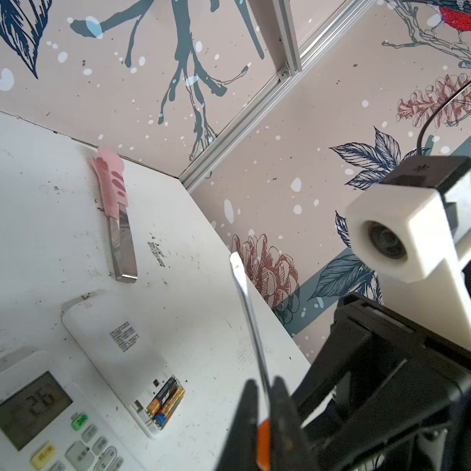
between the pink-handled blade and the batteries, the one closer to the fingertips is the batteries.
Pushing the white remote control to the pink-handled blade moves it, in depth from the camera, farther
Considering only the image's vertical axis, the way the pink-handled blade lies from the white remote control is up.
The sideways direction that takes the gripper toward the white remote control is left.
